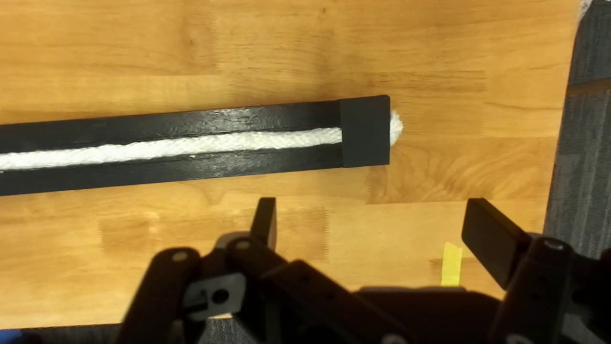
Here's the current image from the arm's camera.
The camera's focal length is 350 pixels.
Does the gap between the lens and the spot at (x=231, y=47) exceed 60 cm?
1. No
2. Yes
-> 1
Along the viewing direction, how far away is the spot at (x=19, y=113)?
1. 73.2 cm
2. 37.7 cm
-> 2
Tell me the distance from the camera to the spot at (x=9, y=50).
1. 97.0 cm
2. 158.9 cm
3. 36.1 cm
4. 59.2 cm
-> 3
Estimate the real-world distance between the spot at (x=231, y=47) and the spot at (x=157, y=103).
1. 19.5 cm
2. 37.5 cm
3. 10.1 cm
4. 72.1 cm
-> 3
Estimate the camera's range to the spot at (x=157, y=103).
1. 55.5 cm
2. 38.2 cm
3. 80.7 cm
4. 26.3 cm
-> 2
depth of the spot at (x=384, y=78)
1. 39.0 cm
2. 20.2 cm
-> 1
